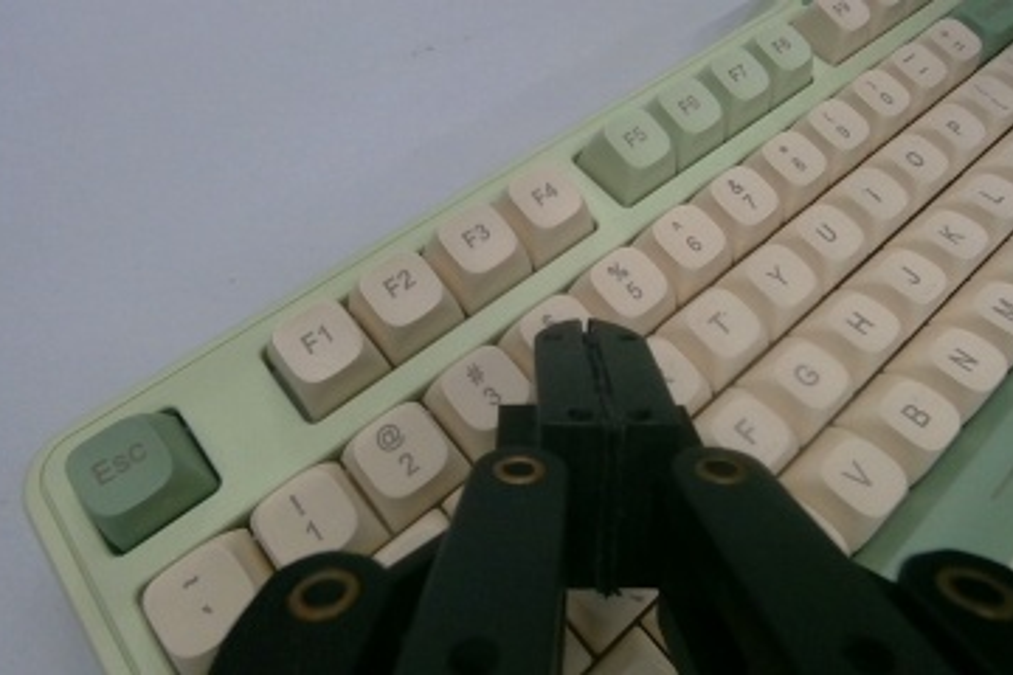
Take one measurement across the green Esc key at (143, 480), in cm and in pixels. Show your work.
True size ≈ 1.9 cm
Edge pixels: (109, 429), (170, 520)
Size in pixels = √((170 − 109)² + (520 − 429)²) = 110 px
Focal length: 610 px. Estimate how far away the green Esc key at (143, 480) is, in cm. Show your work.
Distance from the camera = focal length × true size ÷ size in pixels = 610 × 1.9 ÷ 110 = 10.5 cm
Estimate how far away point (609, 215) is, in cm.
14.5
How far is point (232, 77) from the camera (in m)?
0.21
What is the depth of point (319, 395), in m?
0.12
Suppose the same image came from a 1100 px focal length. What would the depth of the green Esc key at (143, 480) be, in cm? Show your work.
Distance from the camera = focal length × true size ÷ size in pixels = 1100 × 1.9 ÷ 110 = 19.0 cm
